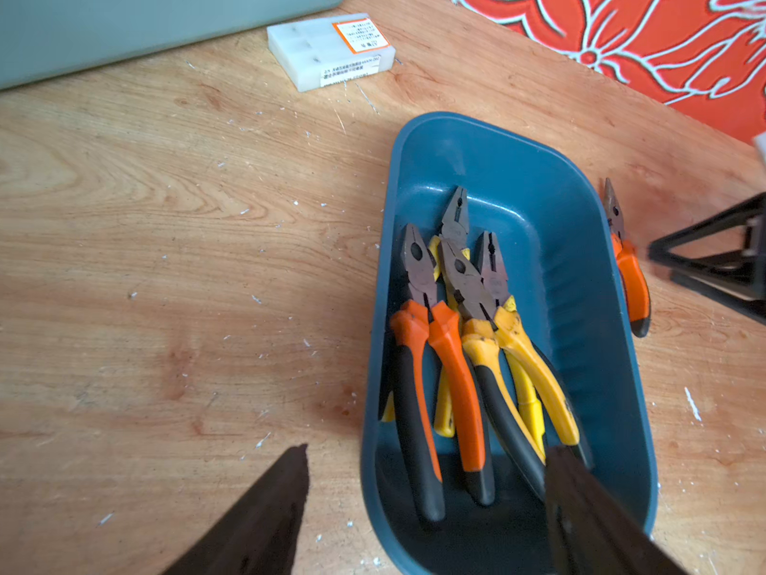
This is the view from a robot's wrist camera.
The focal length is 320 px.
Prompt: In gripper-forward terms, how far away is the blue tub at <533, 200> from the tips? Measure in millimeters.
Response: 209

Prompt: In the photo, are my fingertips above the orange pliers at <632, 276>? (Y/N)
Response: N

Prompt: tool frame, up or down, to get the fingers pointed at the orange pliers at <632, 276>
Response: down

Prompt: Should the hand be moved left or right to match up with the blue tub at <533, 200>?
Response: right

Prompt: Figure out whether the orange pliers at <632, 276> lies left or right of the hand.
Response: right

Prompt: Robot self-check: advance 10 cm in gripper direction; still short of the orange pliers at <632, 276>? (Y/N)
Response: Y

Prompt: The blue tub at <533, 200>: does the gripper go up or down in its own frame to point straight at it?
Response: up

